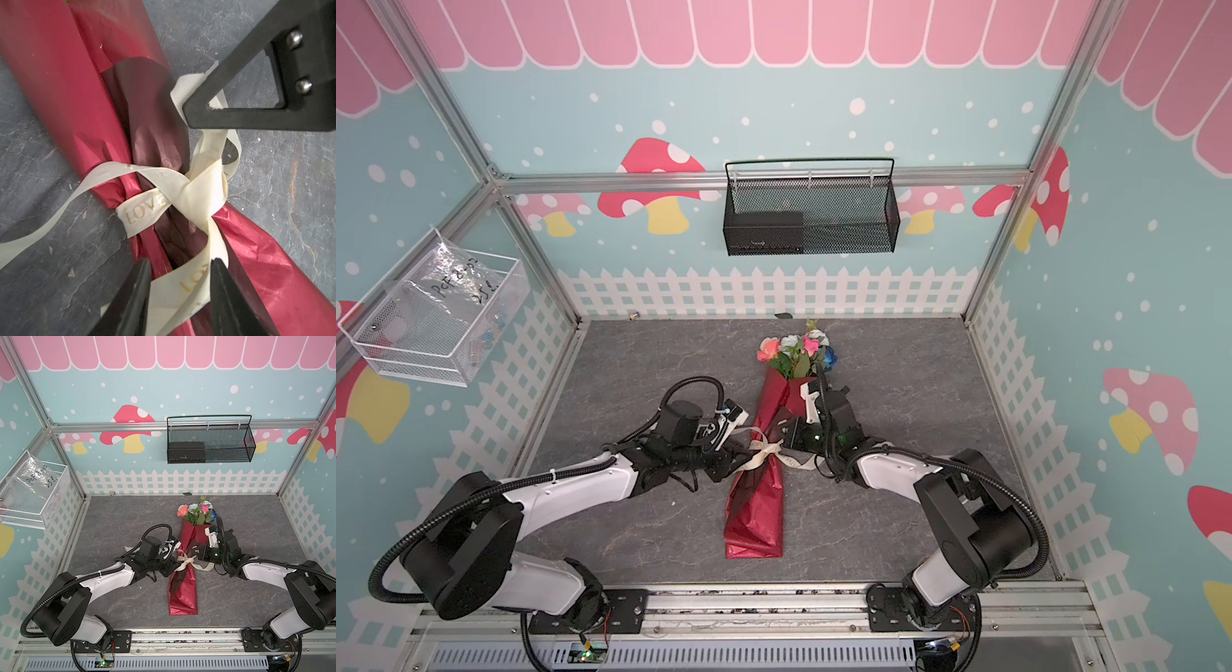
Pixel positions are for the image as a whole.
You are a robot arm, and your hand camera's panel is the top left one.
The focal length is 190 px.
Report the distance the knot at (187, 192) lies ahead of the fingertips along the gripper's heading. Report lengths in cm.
4.1 centimeters
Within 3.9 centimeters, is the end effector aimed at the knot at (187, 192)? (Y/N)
Y
